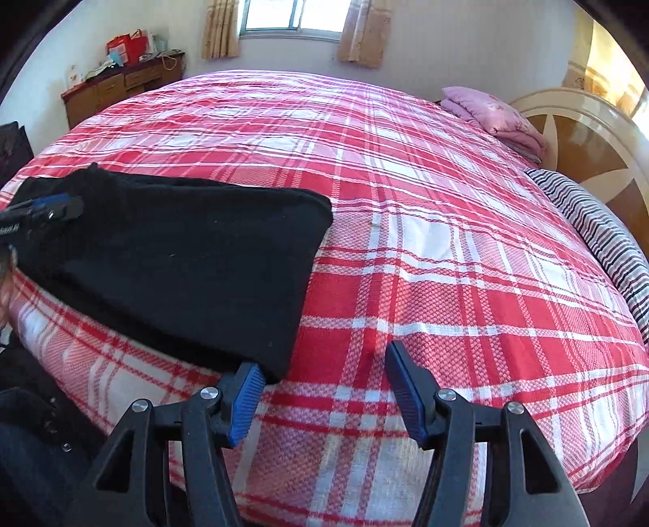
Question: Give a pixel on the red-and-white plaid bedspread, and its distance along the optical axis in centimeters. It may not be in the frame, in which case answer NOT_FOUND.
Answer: (445, 243), 18.3 cm

